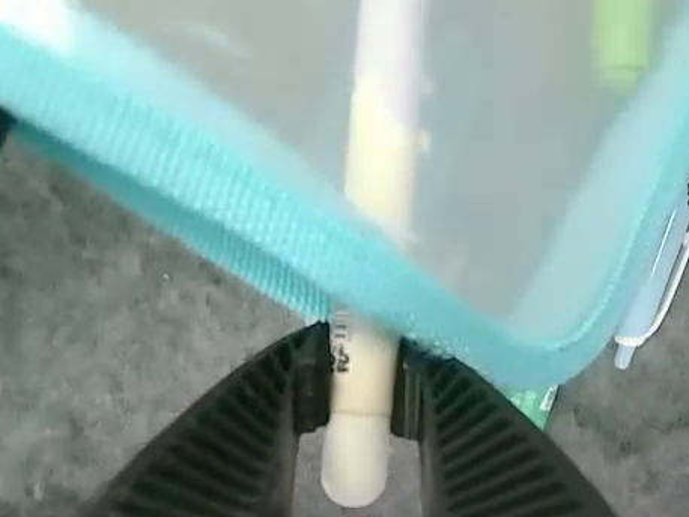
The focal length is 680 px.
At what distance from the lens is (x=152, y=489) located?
9.1 cm

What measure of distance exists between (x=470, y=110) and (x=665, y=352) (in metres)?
0.114

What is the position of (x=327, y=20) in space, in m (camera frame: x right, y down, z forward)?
(-0.005, -0.072, 0.205)

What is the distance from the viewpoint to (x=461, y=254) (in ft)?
0.745

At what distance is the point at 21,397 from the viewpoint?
0.265 meters

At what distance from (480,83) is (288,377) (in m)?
0.130

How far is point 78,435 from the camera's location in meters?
0.269

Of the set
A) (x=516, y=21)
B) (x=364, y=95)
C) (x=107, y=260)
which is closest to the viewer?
(x=364, y=95)

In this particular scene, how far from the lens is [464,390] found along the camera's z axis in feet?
0.376

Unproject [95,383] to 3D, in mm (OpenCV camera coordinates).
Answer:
(-91, 46, 261)

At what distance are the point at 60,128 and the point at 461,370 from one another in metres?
0.080

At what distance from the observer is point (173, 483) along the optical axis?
0.092 metres

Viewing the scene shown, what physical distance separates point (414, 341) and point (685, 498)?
0.192 metres

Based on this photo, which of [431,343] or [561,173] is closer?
[431,343]

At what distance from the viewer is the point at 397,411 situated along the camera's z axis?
13.1cm

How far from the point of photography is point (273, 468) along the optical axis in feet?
0.325

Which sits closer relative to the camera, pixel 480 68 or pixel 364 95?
pixel 364 95

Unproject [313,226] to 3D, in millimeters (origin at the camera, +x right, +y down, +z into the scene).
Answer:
(-5, -6, 119)

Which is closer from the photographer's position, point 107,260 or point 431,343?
point 431,343

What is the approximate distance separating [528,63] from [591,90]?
22mm

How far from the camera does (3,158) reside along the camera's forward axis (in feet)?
0.766

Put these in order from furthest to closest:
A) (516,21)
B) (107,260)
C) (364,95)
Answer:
(107,260), (516,21), (364,95)

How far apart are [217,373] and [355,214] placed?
151mm
